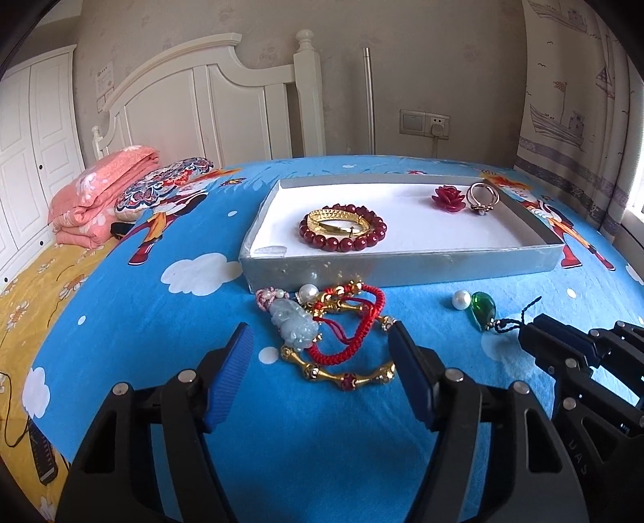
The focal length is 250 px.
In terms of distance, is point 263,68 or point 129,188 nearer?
point 129,188

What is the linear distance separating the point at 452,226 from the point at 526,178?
18.19 inches

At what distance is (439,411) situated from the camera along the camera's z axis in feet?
0.199

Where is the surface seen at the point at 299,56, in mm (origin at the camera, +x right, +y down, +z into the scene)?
(-71, -680, 599)

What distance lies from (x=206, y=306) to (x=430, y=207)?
0.262m

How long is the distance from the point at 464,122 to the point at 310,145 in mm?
559

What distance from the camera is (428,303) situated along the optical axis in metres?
0.164

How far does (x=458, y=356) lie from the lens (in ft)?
0.417

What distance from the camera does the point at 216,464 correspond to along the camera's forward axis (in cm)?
8.6

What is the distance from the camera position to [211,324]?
16.2cm

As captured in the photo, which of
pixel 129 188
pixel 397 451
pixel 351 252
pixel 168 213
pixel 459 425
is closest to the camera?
pixel 459 425

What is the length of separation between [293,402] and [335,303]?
0.069 m

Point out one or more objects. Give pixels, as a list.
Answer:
- bracelets [342, 342]

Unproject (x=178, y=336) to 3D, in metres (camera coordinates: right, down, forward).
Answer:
(-0.103, 0.052, 0.153)

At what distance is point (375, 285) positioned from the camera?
178mm

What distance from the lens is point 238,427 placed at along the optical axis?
10.4 centimetres

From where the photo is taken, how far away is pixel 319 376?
123 millimetres

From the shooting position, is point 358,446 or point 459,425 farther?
point 358,446
